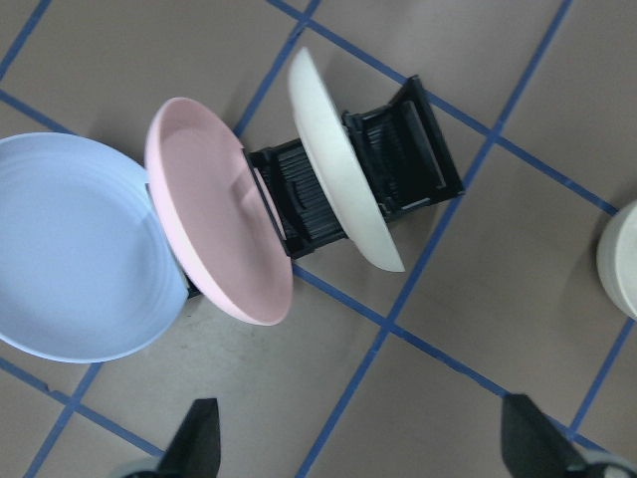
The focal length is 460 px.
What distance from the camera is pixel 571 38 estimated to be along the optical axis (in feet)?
1.705

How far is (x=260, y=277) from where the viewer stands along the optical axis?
41.3cm

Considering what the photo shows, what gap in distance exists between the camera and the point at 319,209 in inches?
18.49

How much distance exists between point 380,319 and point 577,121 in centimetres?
31.4

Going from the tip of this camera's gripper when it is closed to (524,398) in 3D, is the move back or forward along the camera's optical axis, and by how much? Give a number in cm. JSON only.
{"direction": "back", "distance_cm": 2.1}

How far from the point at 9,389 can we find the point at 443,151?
19.56 inches

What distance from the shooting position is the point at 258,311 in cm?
37.2

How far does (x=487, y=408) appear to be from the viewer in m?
0.509

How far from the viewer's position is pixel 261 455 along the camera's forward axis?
0.491 meters

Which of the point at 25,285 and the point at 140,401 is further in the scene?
the point at 140,401

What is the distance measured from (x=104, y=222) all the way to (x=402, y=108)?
1.007 ft

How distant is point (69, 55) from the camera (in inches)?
18.86

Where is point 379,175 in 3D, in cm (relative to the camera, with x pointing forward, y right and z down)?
(48.2, 6.1, -6.8)

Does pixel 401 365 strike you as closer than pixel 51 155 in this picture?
No

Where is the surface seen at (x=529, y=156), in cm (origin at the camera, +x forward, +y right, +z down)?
(51.5, 23.2, -9.4)

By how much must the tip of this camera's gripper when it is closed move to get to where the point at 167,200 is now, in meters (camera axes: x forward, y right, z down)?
(0.143, -0.113, -0.084)

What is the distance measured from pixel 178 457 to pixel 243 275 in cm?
27.9

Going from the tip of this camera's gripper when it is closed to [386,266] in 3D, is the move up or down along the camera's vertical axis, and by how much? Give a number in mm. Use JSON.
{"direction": "up", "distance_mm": 38}

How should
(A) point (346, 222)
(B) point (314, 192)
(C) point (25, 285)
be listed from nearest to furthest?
1. (A) point (346, 222)
2. (C) point (25, 285)
3. (B) point (314, 192)

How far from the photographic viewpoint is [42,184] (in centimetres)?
39.0

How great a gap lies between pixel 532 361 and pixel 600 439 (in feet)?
0.393

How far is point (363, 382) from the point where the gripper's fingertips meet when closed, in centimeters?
35.4

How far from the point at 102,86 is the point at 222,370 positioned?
0.324 metres

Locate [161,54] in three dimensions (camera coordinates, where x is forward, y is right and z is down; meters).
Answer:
(0.486, -0.168, -0.197)

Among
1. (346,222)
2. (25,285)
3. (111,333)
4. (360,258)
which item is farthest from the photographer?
(360,258)

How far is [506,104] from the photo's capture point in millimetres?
514
